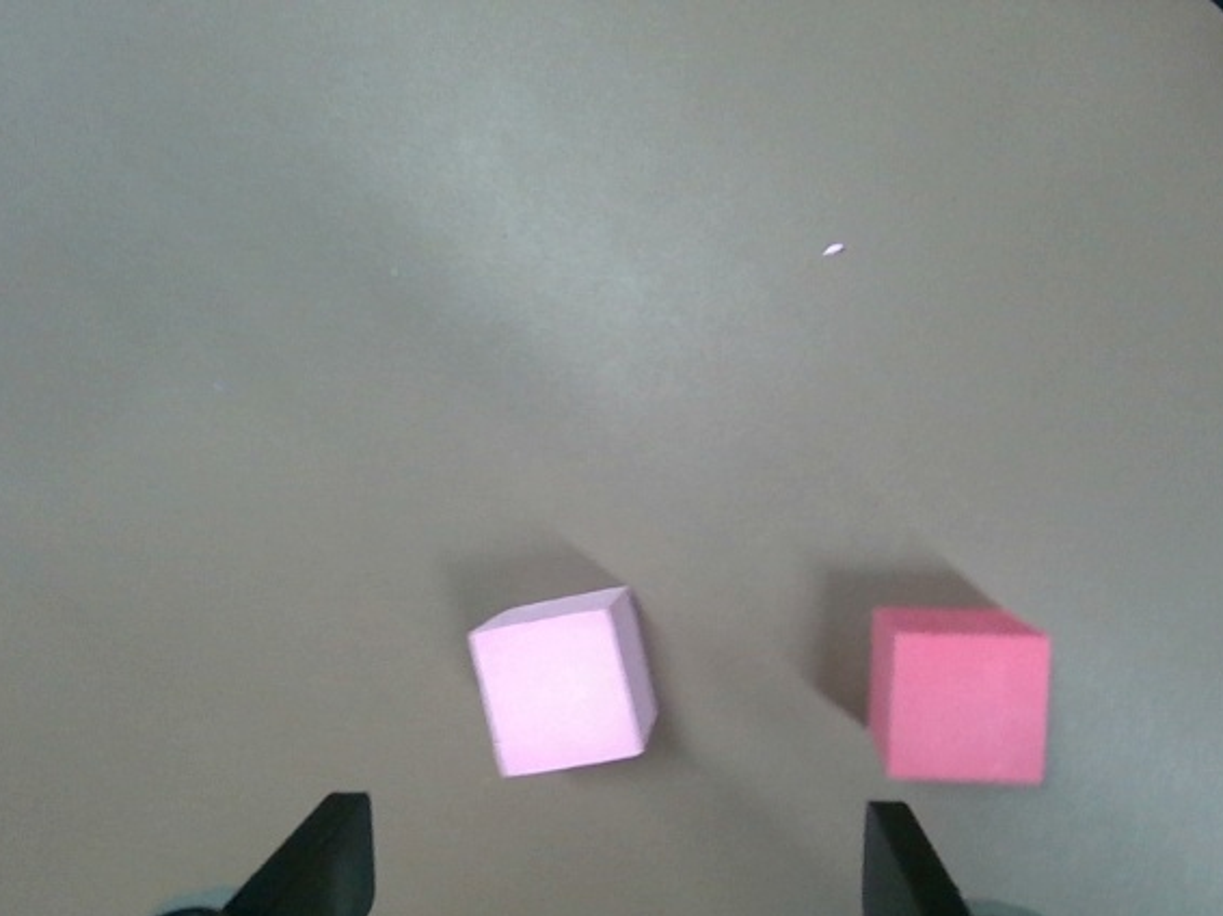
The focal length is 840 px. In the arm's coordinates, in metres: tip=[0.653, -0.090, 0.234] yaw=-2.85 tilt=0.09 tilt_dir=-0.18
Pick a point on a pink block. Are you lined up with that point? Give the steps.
Pink block: at (562, 664)
Going straight down, the gripper lands at: (693, 635)
Offset right in the image ≈ -0.050 m
Offset up in the image ≈ -0.002 m
Image right, in the arm's axes = (cos(yaw), sin(yaw)) = (cos(-2.85), sin(-2.85)) = (-0.958, -0.287)
Image up, in the arm's axes = (-sin(yaw), cos(yaw)) = (0.287, -0.958)
Move = offset right × image right + offset up × image up = -0.050 × (-0.958, -0.287) + (-0.002) × (0.287, -0.958) = (0.047, 0.016) m
Target = tip + move = (0.653, -0.090) + (0.047, 0.016) = (0.700, -0.074) m
Length of the move = √(0.047² + 0.016²) = 0.050 m
Lined up (within 0.02 m)? 0.050 ≥ 0.02, so no
